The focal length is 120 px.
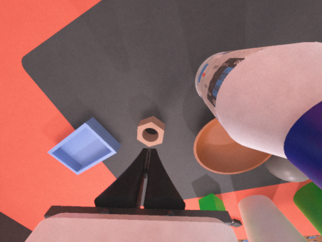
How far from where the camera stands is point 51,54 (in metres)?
0.13

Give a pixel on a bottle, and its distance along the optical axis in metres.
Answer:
(269,100), 0.042 metres

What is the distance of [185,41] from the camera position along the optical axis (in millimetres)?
116

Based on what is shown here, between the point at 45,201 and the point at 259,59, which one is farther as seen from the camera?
the point at 45,201

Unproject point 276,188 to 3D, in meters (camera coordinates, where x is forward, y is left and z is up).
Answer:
(0.198, -0.190, -0.111)

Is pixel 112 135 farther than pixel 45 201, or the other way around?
pixel 45 201

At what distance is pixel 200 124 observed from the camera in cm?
15.6

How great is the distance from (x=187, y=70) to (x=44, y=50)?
0.15 metres

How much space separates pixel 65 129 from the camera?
6.98 inches

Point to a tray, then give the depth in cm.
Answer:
[86,146], 18.6 cm

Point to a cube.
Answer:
[211,203]

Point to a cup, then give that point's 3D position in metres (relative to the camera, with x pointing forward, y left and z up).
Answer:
[267,221], at (0.173, -0.152, -0.144)

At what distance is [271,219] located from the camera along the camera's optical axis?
0.570ft

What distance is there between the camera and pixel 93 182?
0.23 metres

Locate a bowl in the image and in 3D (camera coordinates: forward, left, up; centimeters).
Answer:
[224, 151], at (16.7, -8.8, -4.2)

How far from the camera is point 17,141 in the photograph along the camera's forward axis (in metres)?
0.20

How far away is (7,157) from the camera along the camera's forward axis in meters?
0.22

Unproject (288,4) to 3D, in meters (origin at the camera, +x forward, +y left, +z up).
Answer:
(0.099, -0.104, 0.095)

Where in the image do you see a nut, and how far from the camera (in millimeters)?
[148,137], 162 millimeters

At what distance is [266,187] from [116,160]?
25.0 centimetres

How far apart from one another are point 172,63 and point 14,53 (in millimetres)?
176

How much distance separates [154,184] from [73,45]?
0.507 feet

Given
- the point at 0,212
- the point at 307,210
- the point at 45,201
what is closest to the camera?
the point at 307,210
